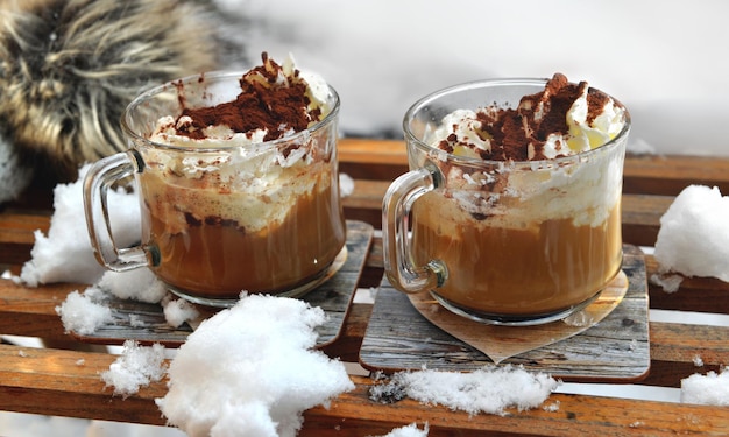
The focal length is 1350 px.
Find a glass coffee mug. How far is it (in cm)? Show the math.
Position in the image: (224, 203)
Opposite edges: (89, 173), (345, 228)
Size in pixels = sqrt((345 - 89)^2 + (228 - 173)^2) = 262 px
Physical size: about 10.3 cm
Distance = focal length * physical size / size in pixels = 1350 * 10.3 / 262 = 53.1 cm
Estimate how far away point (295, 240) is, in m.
0.535
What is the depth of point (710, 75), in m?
0.707
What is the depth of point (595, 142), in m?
0.504
